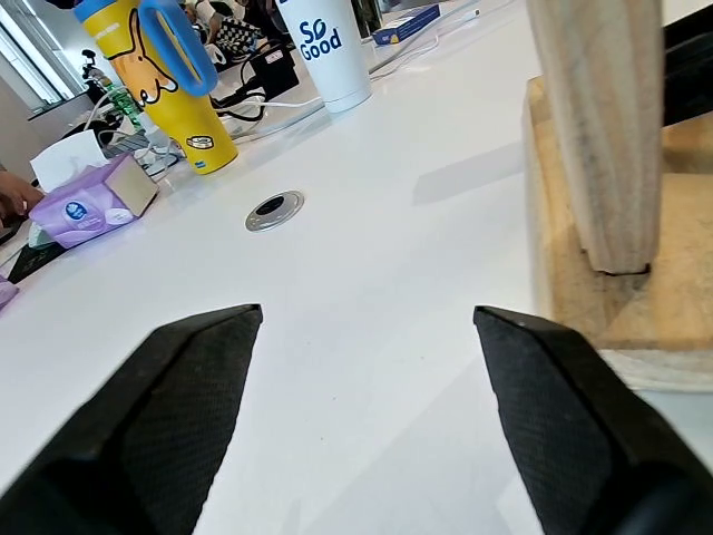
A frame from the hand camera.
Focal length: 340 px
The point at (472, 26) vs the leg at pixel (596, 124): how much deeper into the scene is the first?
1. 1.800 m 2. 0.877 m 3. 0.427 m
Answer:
3
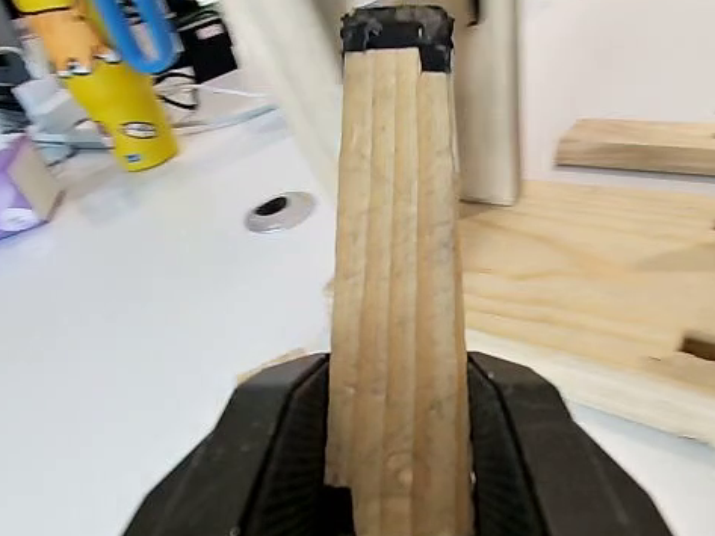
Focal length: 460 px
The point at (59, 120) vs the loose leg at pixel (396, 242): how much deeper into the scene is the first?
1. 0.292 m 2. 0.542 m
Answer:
2
